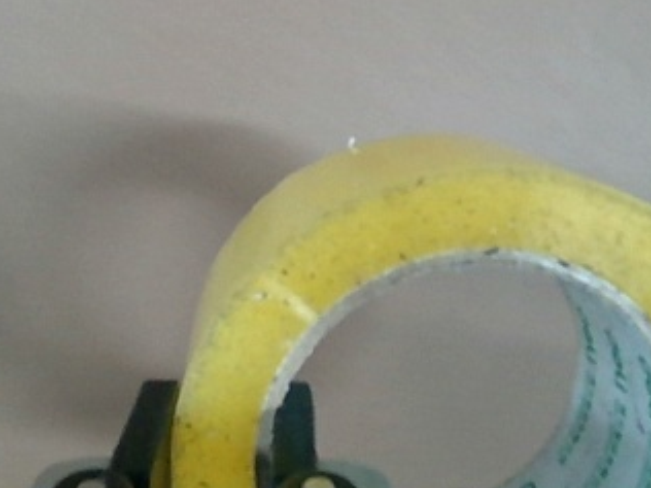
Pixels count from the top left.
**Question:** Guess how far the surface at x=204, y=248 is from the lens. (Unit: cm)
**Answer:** 28.7 centimetres.

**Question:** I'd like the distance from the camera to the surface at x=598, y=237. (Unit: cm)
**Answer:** 14.1 centimetres.

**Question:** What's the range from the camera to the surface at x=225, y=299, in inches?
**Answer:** 5.8 inches.

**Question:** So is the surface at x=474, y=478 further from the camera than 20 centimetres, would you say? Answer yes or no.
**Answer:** Yes.

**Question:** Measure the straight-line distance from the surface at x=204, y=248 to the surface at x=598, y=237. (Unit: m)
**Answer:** 0.171 metres.

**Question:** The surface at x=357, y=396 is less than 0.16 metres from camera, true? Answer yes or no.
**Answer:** No.

